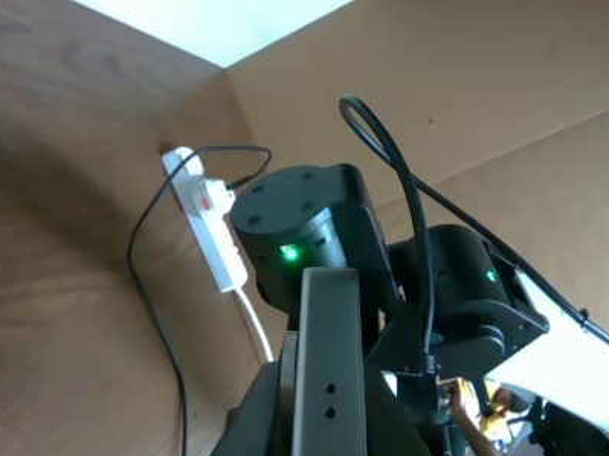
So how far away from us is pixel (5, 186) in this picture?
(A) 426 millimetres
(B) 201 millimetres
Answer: A
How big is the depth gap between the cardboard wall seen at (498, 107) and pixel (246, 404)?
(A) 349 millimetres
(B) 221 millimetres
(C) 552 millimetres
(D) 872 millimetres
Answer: D
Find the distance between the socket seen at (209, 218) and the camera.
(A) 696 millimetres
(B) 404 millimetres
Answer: A
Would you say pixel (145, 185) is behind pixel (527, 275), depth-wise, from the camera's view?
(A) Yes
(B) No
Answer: A
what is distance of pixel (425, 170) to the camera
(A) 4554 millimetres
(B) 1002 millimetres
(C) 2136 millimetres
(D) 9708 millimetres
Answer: B
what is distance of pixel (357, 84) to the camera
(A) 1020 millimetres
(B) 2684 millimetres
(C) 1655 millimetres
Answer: A
